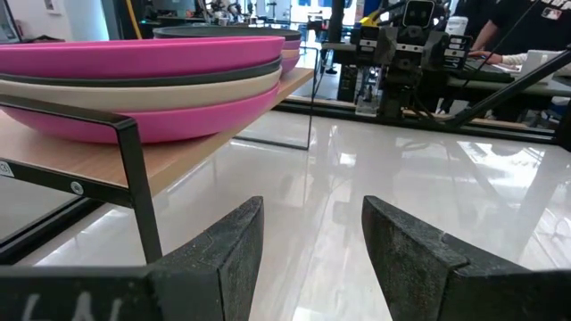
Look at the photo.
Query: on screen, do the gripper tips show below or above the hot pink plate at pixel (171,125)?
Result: below
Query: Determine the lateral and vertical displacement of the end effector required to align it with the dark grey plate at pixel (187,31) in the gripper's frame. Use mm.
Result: left: 143 millimeters / up: 89 millimeters
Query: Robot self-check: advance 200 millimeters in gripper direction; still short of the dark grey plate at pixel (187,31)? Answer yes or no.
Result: yes
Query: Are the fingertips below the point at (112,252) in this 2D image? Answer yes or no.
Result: no
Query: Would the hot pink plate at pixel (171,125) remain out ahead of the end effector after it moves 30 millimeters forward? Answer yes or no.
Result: yes
